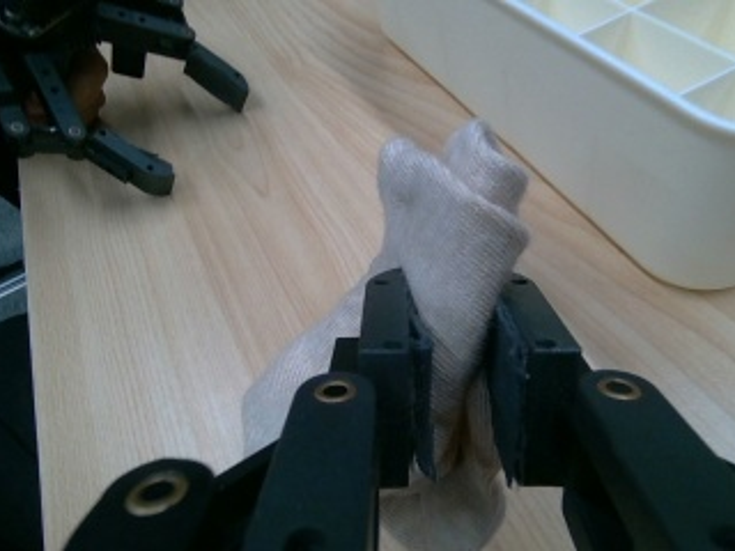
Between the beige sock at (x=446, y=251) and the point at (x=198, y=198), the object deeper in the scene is the point at (x=198, y=198).
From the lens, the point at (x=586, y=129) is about 17.2 centimeters away.
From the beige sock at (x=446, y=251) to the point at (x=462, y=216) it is 0.7 centimeters.
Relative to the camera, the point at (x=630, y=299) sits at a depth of 18.0 centimeters.
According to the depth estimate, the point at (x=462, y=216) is 8.6 centimeters from the camera.
